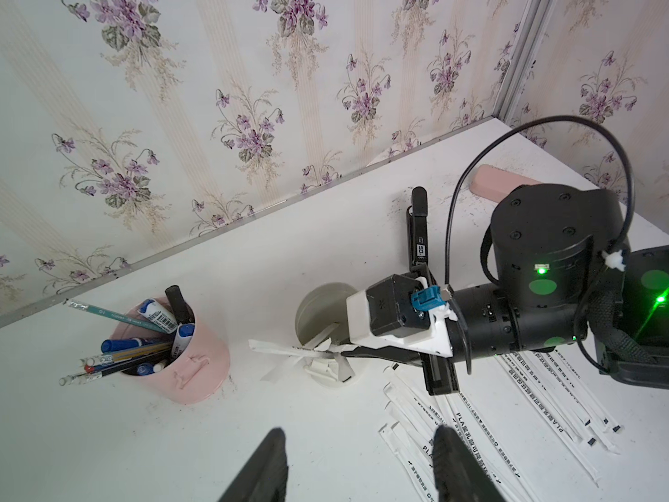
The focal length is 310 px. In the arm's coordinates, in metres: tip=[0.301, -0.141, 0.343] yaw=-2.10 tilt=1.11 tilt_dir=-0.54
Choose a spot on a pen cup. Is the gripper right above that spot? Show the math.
Pen cup: at (189, 380)
Spot straight below the gripper: (358, 495)
Offset right in the image ≈ -0.203 m
Offset up in the image ≈ 0.103 m
Image right, in the arm's axes = (cos(yaw), sin(yaw)) = (cos(-2.10), sin(-2.10)) = (-0.505, -0.863)
Image up, in the arm's axes = (-sin(yaw), cos(yaw)) = (0.863, -0.505)
Move = offset right × image right + offset up × image up = -0.203 × (-0.505, -0.863) + 0.103 × (0.863, -0.505) = (0.191, 0.123) m
Goal = tip + move = (0.301, -0.141) + (0.191, 0.123) = (0.492, -0.018) m
Distance to move = √(0.191² + 0.123²) = 0.227 m
Lined up (within 0.02 m)? 0.227 ≥ 0.02, so no
